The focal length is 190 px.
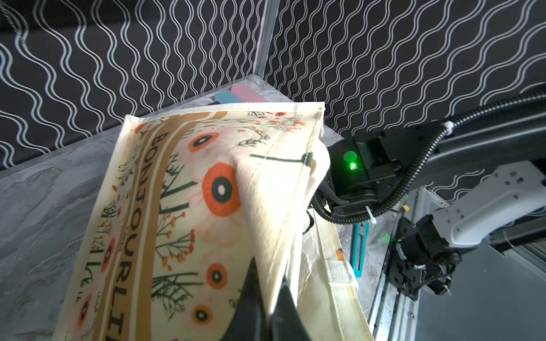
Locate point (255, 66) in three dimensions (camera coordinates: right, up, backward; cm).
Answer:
(-5.8, 39.6, -85.0)

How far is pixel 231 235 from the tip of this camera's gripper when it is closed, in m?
0.031

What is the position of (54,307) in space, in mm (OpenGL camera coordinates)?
(-323, -207, -287)

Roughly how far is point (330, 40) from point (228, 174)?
67.7 cm

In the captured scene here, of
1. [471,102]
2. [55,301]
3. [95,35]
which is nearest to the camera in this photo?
[55,301]

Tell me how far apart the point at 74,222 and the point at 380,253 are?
658mm

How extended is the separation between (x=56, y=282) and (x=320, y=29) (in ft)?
2.795

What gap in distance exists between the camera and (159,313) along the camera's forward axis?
109mm

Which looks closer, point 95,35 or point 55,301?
point 55,301

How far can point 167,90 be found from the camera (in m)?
0.587

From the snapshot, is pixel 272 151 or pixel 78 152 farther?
pixel 78 152

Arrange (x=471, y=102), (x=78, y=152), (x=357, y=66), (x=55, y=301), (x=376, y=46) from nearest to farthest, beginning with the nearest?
1. (x=55, y=301)
2. (x=78, y=152)
3. (x=471, y=102)
4. (x=376, y=46)
5. (x=357, y=66)

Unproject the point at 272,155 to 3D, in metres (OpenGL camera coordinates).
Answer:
(0.002, 0.003, -0.124)

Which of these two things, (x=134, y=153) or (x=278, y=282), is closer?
(x=278, y=282)

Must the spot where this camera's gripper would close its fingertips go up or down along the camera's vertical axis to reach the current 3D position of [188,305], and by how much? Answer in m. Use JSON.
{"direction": "down", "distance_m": 0.025}

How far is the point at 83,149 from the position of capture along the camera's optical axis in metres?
0.439

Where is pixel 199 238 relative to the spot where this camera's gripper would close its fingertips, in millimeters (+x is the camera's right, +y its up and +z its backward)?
(-43, 5, -24)

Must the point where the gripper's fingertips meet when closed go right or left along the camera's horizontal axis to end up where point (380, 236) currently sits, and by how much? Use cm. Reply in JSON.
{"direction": "right", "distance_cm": 29.5}

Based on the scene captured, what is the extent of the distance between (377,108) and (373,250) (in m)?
0.416

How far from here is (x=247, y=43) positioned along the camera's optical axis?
736 millimetres

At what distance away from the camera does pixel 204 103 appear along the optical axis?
633mm

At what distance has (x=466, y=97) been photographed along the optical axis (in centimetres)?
48.2

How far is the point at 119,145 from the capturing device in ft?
0.806

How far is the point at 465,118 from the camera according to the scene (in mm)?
188

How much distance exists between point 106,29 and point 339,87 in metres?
0.659

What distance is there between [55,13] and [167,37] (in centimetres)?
20.9

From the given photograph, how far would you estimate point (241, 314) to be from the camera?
63 mm
